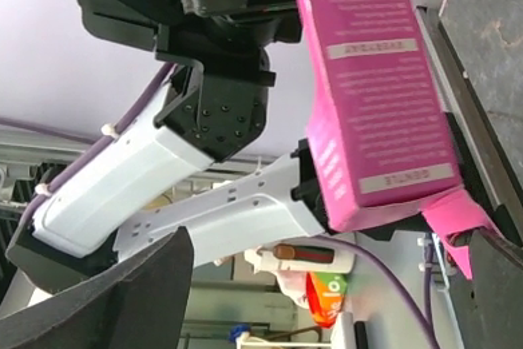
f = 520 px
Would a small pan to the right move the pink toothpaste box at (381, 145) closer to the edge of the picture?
no
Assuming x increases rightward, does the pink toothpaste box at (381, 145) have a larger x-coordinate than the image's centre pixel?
yes
